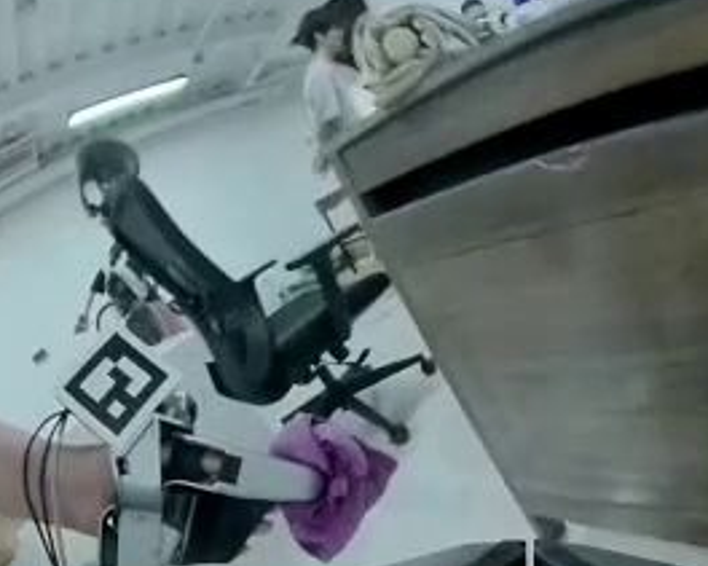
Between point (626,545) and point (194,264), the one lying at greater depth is point (194,264).
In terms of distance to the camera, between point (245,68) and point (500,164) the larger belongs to point (245,68).
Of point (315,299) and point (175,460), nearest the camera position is point (175,460).
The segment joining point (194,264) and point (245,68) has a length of 465.0 centimeters.
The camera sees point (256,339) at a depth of 113.7 centimeters.
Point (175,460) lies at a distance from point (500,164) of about 32.9 centimeters.
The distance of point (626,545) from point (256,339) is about 99.3 centimeters.
